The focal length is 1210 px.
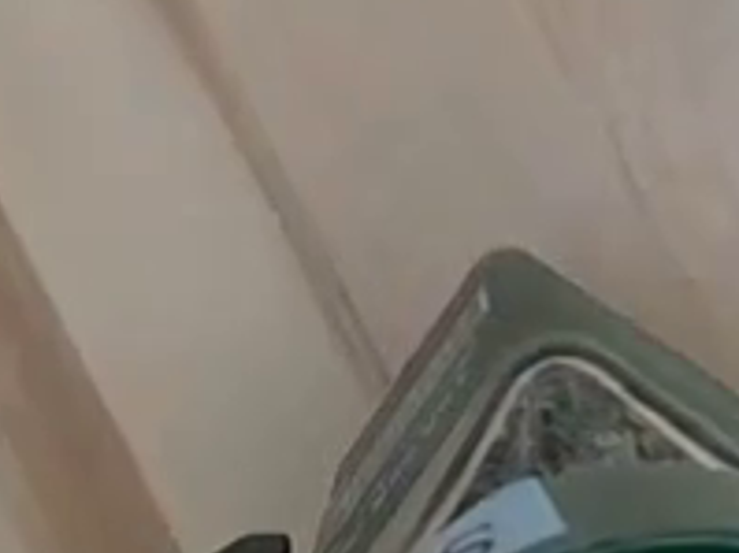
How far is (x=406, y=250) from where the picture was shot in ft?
0.628

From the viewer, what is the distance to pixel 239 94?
200 mm

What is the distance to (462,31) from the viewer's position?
7.45 inches

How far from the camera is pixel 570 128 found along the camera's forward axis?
18.4 cm

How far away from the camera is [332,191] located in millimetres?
195

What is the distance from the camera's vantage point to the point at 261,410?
0.652 feet

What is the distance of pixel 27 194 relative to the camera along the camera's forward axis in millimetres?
212

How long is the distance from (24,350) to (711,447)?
0.153 metres

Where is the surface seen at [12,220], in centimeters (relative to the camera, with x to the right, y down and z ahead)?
(-6.0, -0.9, 21.3)

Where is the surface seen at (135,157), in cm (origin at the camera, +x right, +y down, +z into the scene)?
(-3.8, -1.9, 20.6)

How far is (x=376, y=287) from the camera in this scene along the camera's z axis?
0.633 feet

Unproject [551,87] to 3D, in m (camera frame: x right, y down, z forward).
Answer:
(0.028, -0.029, 0.185)

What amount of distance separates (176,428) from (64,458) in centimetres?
2.2

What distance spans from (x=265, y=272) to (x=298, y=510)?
0.039m

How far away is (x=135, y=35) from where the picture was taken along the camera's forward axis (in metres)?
0.206
